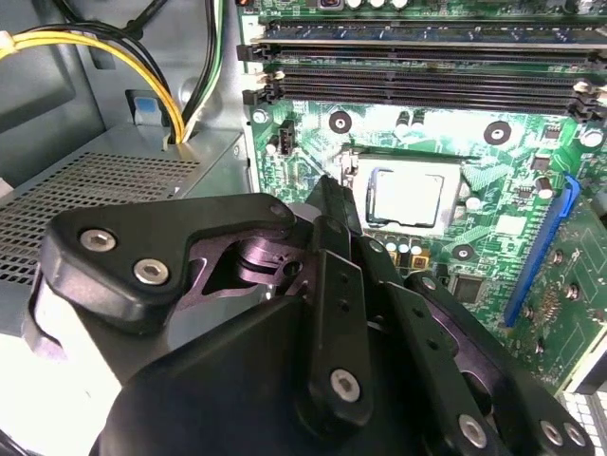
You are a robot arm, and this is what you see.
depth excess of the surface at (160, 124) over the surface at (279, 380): 164 mm
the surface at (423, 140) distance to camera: 187 mm
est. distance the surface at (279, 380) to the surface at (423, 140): 154 mm
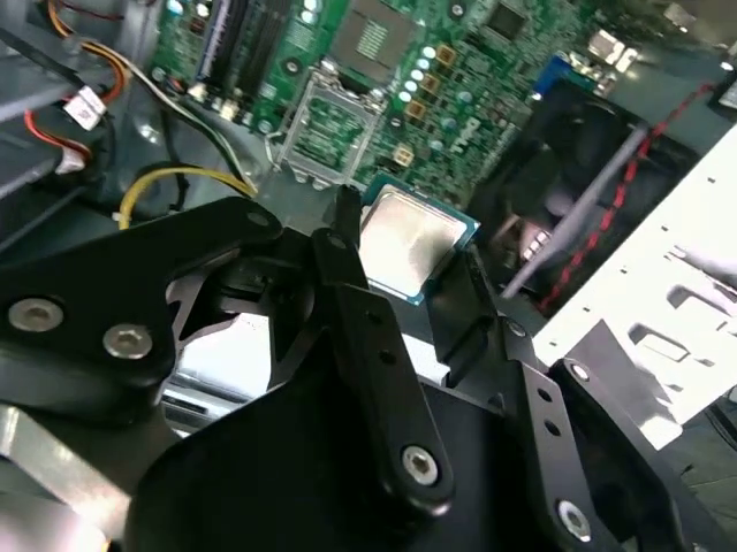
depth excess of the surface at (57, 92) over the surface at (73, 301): 152 mm
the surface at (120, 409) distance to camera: 62 mm
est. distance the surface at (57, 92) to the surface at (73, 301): 208 mm
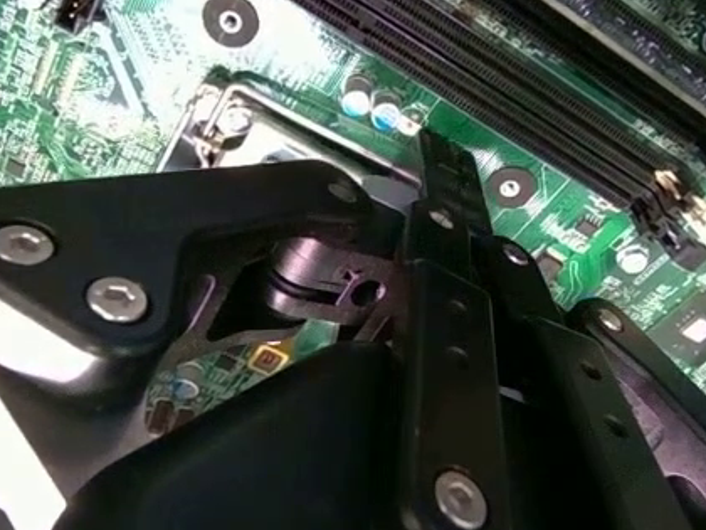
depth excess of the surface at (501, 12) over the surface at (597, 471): 53 mm
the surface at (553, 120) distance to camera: 141 mm
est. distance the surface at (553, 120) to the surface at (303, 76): 56 mm
